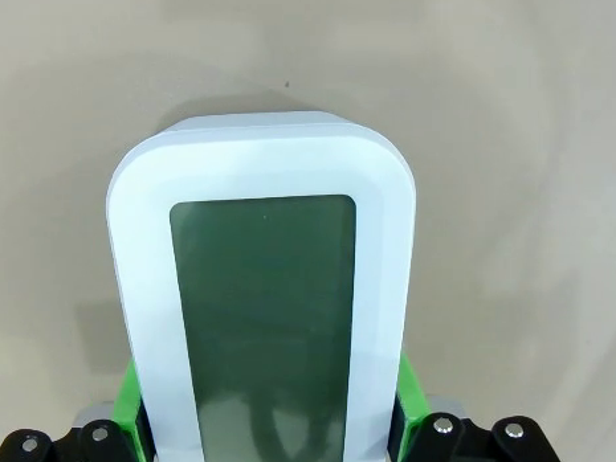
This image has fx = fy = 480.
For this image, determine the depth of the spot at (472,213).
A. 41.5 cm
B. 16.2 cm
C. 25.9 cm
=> B
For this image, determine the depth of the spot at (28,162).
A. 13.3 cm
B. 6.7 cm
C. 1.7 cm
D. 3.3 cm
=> A
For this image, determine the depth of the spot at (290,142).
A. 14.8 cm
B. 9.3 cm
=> B
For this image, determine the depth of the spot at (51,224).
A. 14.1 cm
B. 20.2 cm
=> A
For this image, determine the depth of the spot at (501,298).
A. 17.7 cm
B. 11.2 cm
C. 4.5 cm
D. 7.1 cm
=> A
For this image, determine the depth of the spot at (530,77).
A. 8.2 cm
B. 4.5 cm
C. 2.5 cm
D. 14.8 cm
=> D
